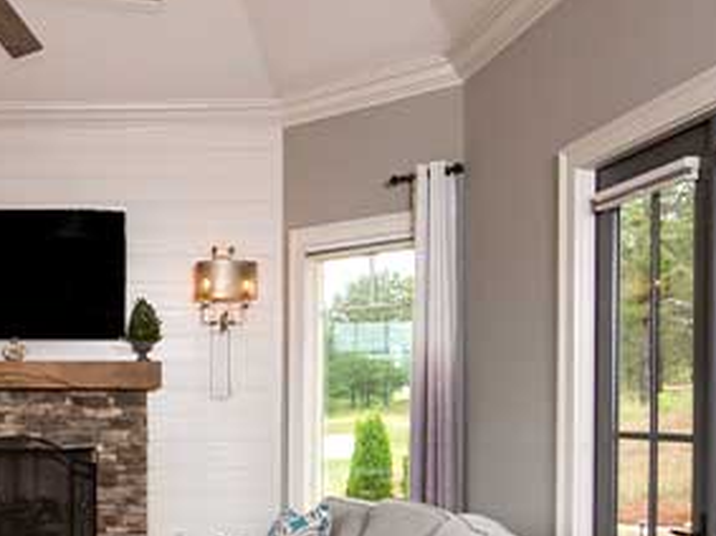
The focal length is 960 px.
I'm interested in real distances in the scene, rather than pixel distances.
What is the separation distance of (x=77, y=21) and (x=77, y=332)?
2.00 metres

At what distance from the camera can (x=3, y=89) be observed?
19.9 feet

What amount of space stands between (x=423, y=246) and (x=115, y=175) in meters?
2.21

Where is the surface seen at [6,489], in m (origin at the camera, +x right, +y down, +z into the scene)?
(-2.35, 1.49, 6.03)

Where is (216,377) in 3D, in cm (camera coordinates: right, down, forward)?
(-95, 73, 630)

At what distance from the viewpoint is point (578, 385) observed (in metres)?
4.41

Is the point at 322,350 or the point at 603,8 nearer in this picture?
the point at 603,8

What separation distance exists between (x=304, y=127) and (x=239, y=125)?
45 centimetres

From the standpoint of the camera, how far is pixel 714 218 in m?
3.68

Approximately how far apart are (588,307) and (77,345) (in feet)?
11.0

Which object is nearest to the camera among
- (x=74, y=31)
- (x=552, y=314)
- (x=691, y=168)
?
(x=691, y=168)

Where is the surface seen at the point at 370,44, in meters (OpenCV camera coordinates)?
(0.03, -1.28, 5.72)

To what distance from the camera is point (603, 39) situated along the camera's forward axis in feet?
14.0

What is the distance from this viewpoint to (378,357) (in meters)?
6.08

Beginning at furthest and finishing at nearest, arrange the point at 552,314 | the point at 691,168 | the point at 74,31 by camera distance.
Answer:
the point at 74,31, the point at 552,314, the point at 691,168

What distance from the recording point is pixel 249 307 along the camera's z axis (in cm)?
632

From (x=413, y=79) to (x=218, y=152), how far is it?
56.2 inches

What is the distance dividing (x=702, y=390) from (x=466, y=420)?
69.4 inches

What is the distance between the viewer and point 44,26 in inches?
229

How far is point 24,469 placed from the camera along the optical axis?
6066 millimetres

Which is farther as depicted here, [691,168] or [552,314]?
[552,314]

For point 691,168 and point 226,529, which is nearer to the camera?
point 691,168

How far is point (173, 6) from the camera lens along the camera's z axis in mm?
5889
